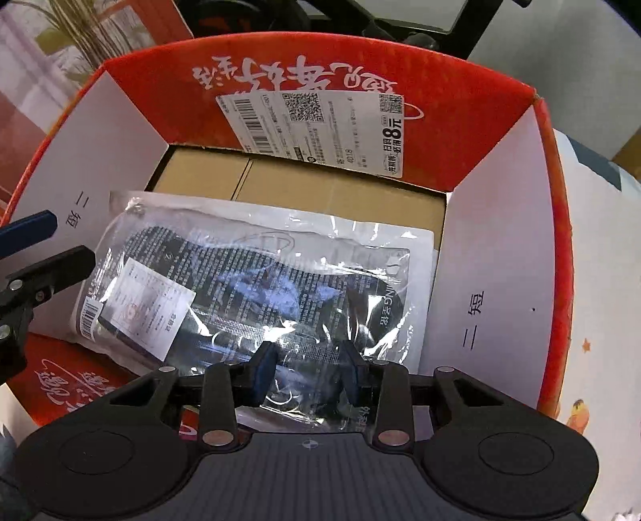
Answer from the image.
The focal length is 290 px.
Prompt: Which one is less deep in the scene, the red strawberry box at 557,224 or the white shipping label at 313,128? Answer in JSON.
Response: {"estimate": "red strawberry box"}

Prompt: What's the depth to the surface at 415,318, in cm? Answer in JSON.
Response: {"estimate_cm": 17.4}

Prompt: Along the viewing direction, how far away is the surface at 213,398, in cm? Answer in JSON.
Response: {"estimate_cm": 7.3}

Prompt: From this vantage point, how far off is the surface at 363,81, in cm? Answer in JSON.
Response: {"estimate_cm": 13.8}

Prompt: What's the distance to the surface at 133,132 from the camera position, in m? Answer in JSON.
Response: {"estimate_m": 0.211}

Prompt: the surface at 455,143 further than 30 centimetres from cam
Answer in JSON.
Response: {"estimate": false}

